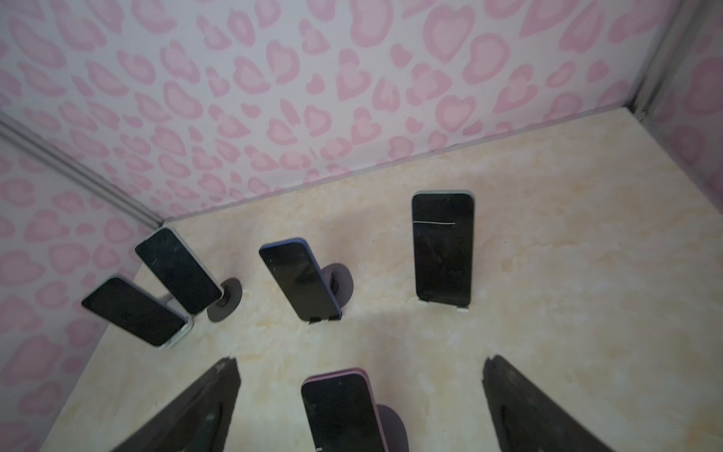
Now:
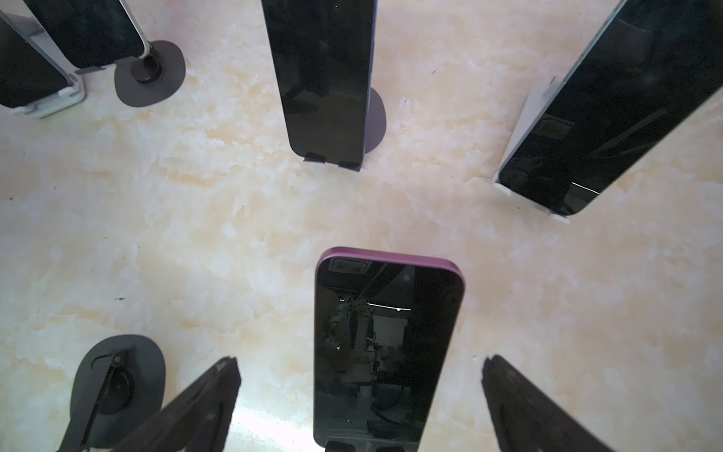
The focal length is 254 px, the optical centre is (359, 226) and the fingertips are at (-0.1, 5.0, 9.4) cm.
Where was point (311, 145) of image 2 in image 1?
[310, 313]
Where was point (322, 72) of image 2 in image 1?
[298, 269]
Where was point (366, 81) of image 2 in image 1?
[316, 269]
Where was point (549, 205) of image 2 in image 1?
[452, 302]
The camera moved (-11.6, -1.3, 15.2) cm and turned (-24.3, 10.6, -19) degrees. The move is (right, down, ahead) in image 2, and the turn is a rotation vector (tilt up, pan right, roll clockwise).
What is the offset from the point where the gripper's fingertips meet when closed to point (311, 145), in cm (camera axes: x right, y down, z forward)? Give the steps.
In image 1: (310, 313)
Lens distortion: small
Without the rotation = (310, 313) rotated by (24.3, -10.6, 19) degrees = (253, 176)
Parallax in x = 253 - 311 = -58 px
Pixels from centre = 253 - 359 = -106 px
Depth = (focal length * move right - pixels from centre * move ahead) / parallax = (254 * (-11.6) - (-106) * 15.2) / (-58) = (-2946.4 - (-1611.2)) / (-58) = -1335.2 / (-58) = 23.0 cm
Right of the camera ~ -4.3 cm
Down from the camera ~ -6.8 cm
From the fingertips = (right, down, depth) - fingertips = (-4.3, -6.8, 23.0) - (-0.1, 5.0, 9.4) = (-4.2, -11.8, 13.6) cm
Between the fingers? no
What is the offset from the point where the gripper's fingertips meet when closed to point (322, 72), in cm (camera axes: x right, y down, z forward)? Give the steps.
In image 1: (298, 269)
Lens distortion: small
Without the rotation = (298, 269) rotated by (24.3, -10.6, 19) degrees = (249, 127)
Parallax in x = 249 - 322 = -73 px
Pixels from centre = 249 - 359 = -110 px
Depth = (focal length * move right - pixels from centre * move ahead) / parallax = (254 * (-11.6) - (-110) * 15.2) / (-73) = (-2946.4 - (-1672)) / (-73) = -1274.4 / (-73) = 17.5 cm
Right of the camera ~ -2.5 cm
Down from the camera ~ -9.9 cm
From the fingertips = (right, down, depth) - fingertips = (-2.5, -9.9, 17.5) - (-0.1, 5.0, 9.4) = (-2.4, -14.9, 8.1) cm
Between the fingers? no
